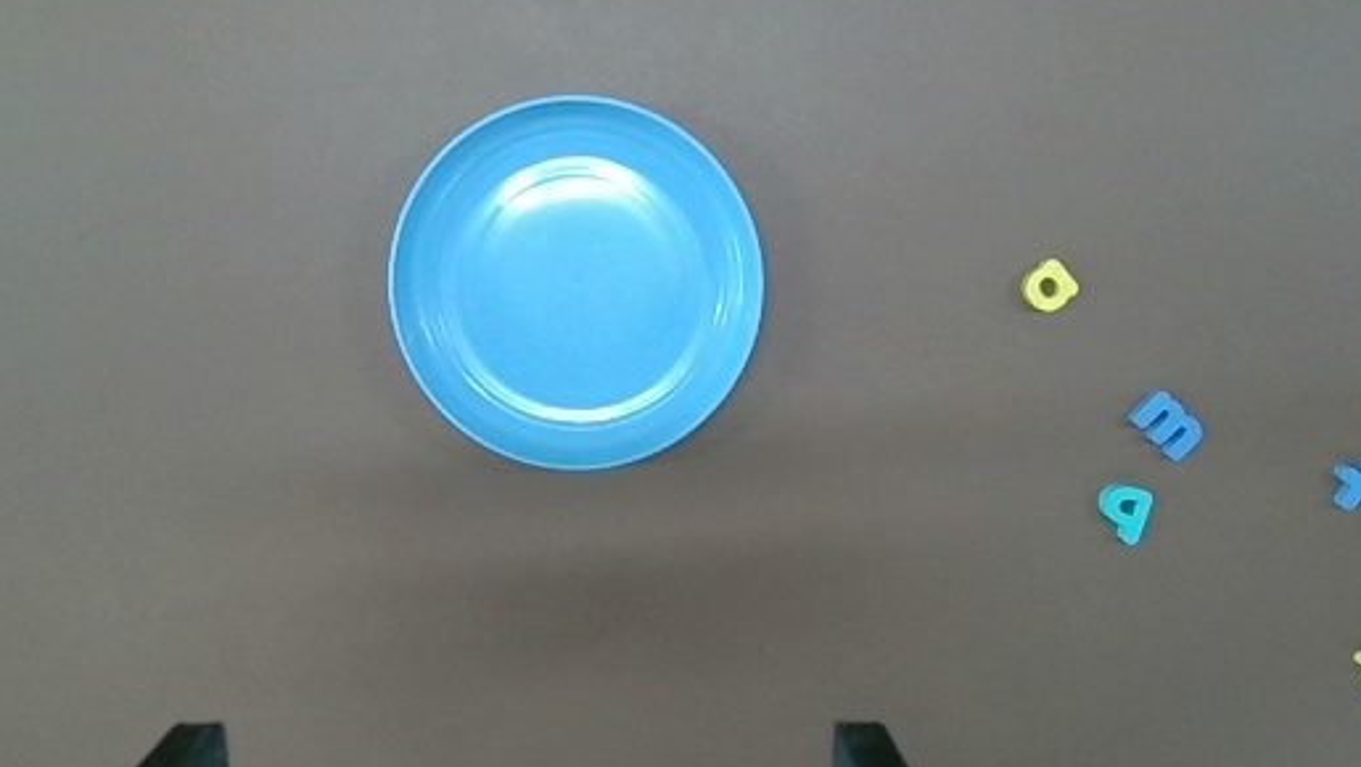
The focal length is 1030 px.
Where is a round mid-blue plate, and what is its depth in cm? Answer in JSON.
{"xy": [574, 255], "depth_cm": 55.7}
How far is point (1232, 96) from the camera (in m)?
0.54
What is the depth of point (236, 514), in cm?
58.6
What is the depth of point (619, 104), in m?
0.53
